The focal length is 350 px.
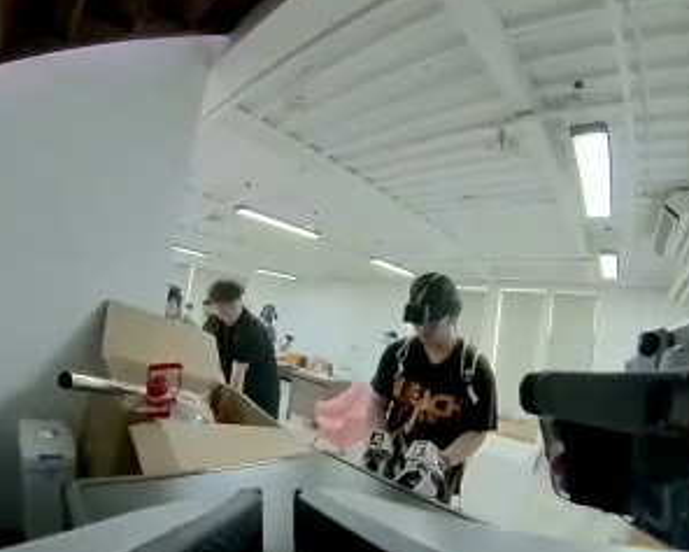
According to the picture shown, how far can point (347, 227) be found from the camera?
4976mm

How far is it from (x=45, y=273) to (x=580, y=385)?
4.922 feet

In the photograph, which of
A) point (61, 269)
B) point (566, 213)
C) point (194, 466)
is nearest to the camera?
point (194, 466)

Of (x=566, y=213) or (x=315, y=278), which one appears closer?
(x=566, y=213)

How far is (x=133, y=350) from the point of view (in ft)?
3.954

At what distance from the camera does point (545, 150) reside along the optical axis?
6.929 feet

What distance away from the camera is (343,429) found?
378.1 centimetres

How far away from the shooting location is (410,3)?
1469mm

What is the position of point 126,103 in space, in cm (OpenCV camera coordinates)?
(-89.1, -77.0, 126.2)

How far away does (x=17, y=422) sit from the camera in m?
0.894

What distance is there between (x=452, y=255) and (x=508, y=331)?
6.109 ft

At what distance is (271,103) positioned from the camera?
2354 mm

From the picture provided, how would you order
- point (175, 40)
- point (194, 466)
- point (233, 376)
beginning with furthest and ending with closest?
point (233, 376) → point (175, 40) → point (194, 466)

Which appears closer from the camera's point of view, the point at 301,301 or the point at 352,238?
the point at 352,238

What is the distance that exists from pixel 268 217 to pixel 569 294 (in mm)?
5174

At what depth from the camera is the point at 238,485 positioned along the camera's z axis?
0.535 m

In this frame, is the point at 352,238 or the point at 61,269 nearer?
the point at 61,269

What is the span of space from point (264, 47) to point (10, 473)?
7.114 feet

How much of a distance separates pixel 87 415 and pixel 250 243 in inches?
193.00

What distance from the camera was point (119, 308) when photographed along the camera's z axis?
4.080ft

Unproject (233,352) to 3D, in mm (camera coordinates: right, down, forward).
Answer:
(-689, 481, 2092)

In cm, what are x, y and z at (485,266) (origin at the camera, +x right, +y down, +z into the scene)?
(231.2, -17.6, 578.1)

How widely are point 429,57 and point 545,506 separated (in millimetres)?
4086
